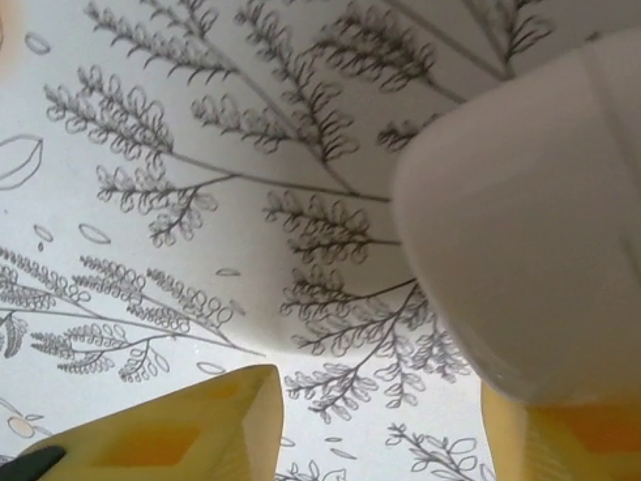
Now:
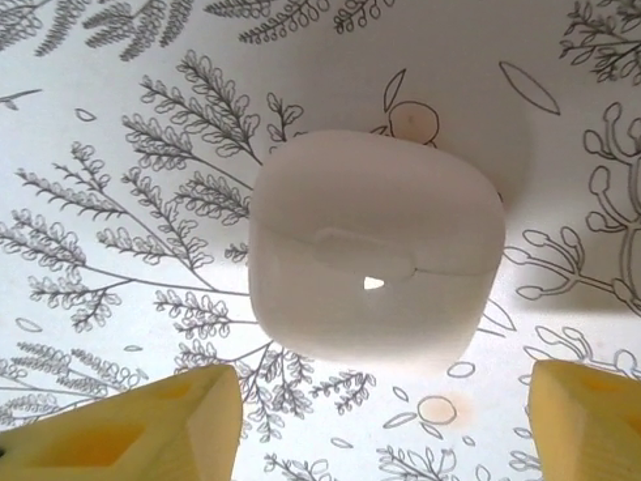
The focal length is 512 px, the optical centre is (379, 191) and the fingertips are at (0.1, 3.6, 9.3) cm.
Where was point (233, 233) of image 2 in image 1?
[394, 105]
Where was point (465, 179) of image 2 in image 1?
out of view
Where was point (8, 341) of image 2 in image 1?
[68, 254]
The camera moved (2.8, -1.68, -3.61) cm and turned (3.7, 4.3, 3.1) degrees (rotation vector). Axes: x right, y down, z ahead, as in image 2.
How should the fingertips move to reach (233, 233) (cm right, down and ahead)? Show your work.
Match in image 1: (394, 105)
Lens distortion: small
Without the rotation = (394, 105) rotated by (-3.7, -4.3, -3.1) degrees = (352, 139)
Disparity in x = 352 − 233 = 119 px
Pixels from centre = 352 − 379 = -27 px
Depth = (focal length × move right − pixels from centre × move ahead) ÷ disparity = (512 × 2.8 − (-27) × (-3.61)) ÷ 119 = (1433.6 − 97.47) ÷ 119 = 1336.13 ÷ 119 = 11.2 cm
Right of the camera = (x − centre x) × depth ÷ focal length = (233 − 379) × 11.2 ÷ 512 = -3.2 cm
Down from the camera = (y − centre y) × depth ÷ focal length = (233 − 191) × 11.2 ÷ 512 = 0.9 cm
From the fingertips = (right, down, depth) − fingertips = (-3.2, 0.9, 11.2) − (0.1, 3.6, 9.3) = (-3.3, -2.7, 1.9) cm
Would the fingertips close on that exact spot? no
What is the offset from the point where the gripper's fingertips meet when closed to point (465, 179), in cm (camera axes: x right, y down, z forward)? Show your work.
Match in image 1: out of view, so can't triangulate
Depth ≈ 9.2 cm
Right of the camera = (x − centre x) × depth ÷ focal length = (465 − 379) × 9.2 ÷ 512 = 1.5 cm
Down from the camera = (y − centre y) × depth ÷ focal length = (179 − 191) × 9.2 ÷ 512 = -0.2 cm
From the fingertips = (right, down, depth) − fingertips = (1.5, -0.2, 9.2) − (0.1, 3.6, 9.3) = (1.4, -3.8, -0.1) cm
Would the fingertips close on that exact spot? no
